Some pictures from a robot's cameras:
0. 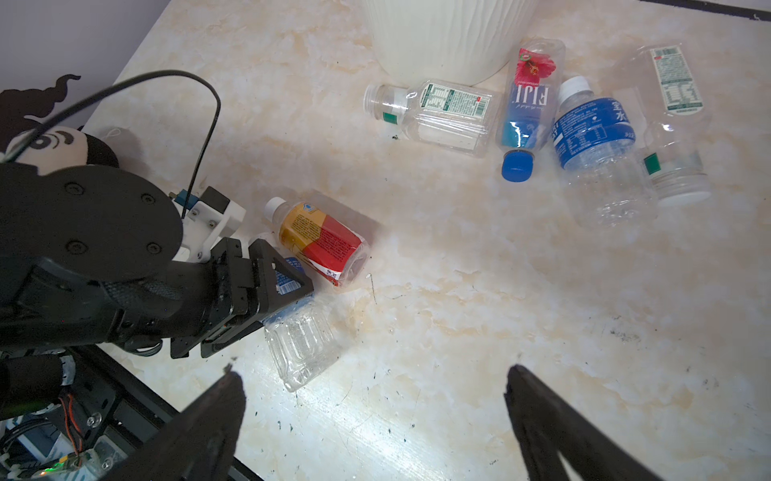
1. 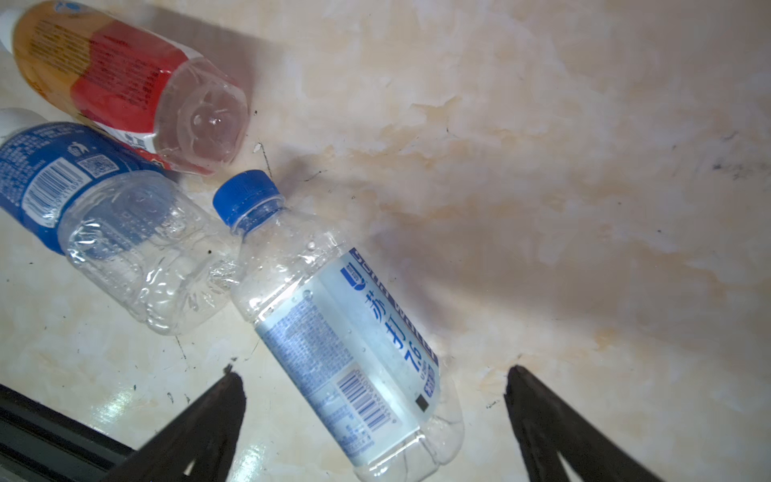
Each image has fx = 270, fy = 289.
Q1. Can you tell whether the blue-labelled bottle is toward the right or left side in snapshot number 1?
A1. left

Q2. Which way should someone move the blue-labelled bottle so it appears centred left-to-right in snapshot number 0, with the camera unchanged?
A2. left

